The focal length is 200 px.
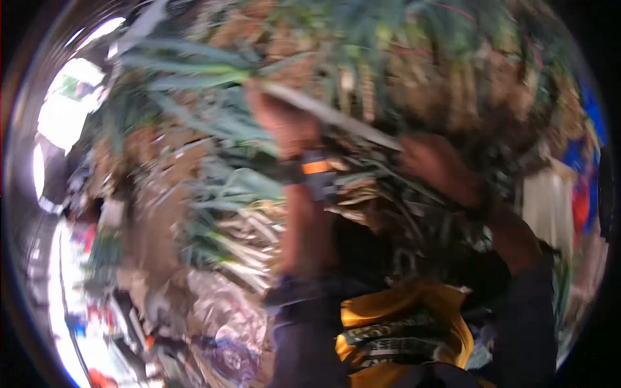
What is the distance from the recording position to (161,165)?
1149mm

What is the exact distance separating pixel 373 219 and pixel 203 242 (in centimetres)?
84.8

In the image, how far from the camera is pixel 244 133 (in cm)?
81.6

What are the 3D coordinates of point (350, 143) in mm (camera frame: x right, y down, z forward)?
(149, -186, 744)

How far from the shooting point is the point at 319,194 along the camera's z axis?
27.5cm

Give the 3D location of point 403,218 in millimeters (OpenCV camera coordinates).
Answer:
(326, 95, 655)

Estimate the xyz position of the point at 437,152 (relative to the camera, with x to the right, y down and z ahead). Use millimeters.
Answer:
(200, -63, 266)

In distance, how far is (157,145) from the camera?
1166 mm

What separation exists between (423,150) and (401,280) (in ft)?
1.996

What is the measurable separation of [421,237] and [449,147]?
0.463 meters

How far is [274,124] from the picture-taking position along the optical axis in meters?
0.280

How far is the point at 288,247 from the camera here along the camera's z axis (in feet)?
0.980

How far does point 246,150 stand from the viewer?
78.9 centimetres

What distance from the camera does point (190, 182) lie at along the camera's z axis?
1012 millimetres

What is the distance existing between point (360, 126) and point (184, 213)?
1095 mm

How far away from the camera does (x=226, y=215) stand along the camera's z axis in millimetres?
903
